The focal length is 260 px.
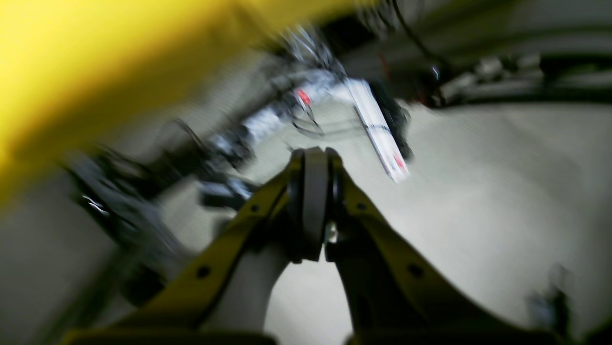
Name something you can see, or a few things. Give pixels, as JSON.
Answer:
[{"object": "white power strip", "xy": [377, 129]}]

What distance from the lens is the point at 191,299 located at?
0.06m

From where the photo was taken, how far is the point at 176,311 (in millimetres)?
53

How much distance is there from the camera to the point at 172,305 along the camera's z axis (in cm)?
5.4
